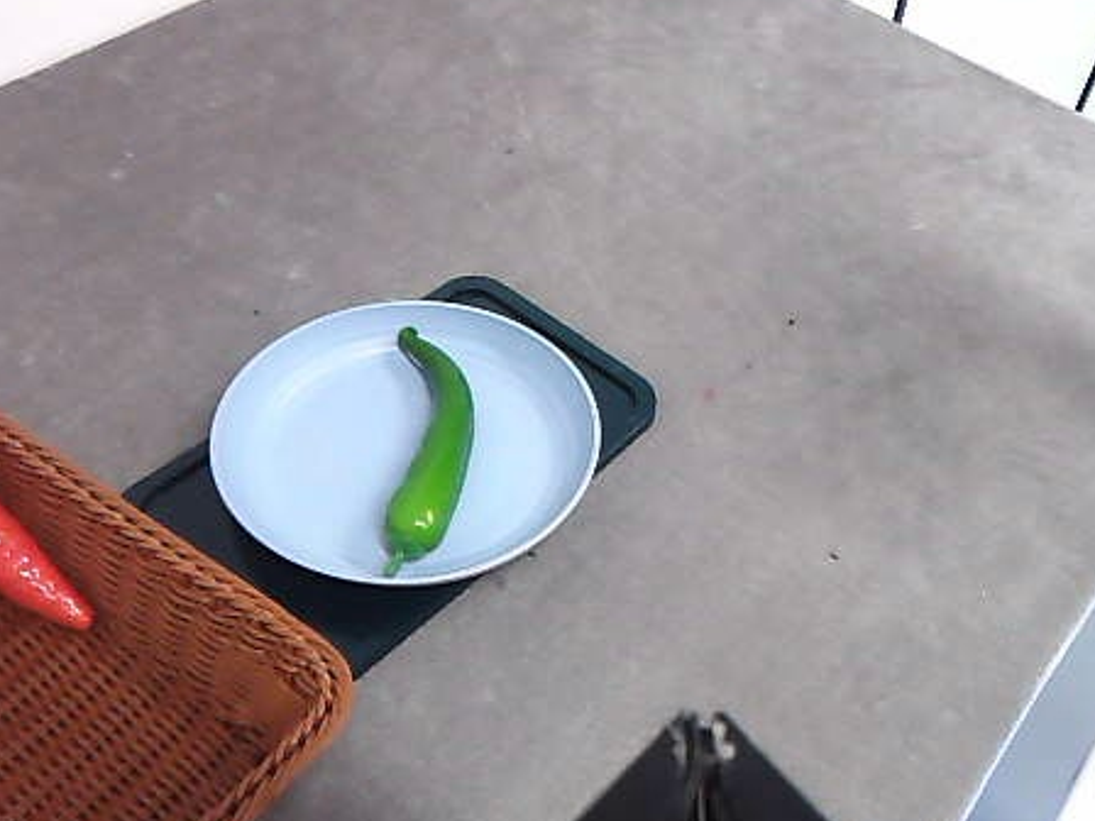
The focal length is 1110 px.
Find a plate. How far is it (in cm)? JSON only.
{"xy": [323, 416], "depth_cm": 62.5}
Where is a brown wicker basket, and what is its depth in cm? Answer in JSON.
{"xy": [79, 768], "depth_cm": 48.2}
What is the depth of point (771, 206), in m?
0.793
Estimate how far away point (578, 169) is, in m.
0.791
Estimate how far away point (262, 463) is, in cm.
59.9
